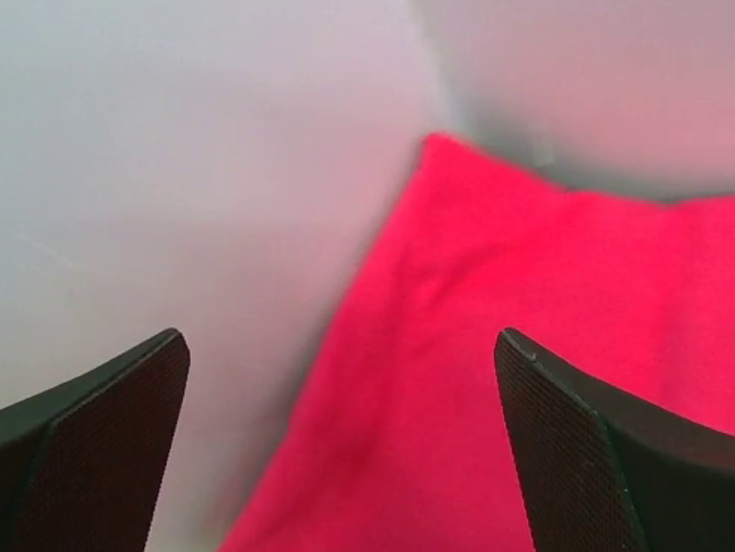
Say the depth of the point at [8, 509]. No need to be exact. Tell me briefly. The point at [8, 509] sits 8 centimetres from the camera.
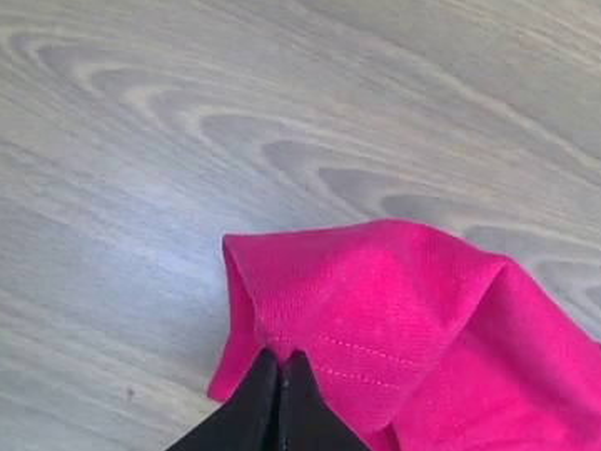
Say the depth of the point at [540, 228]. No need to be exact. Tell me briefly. The point at [540, 228] sits 27 centimetres from the camera.
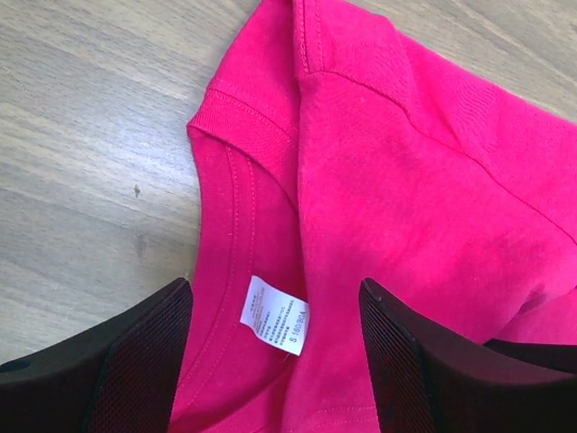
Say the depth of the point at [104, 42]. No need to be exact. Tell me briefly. The point at [104, 42] sits 20 centimetres from the camera.
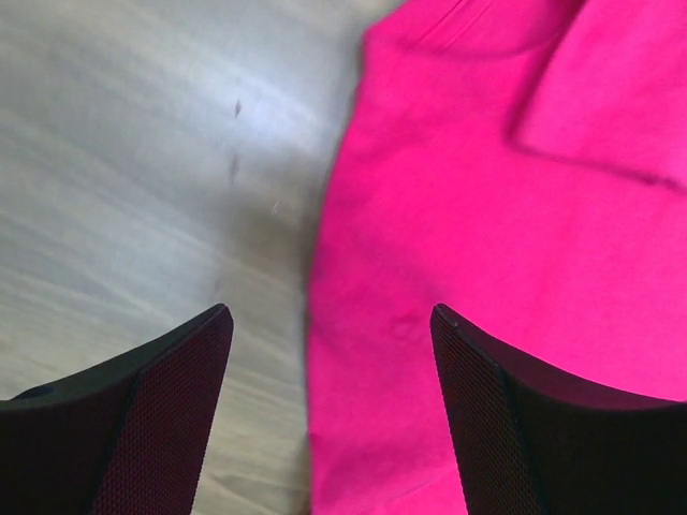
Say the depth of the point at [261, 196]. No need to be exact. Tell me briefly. The point at [261, 196] sits 20 centimetres from the camera.
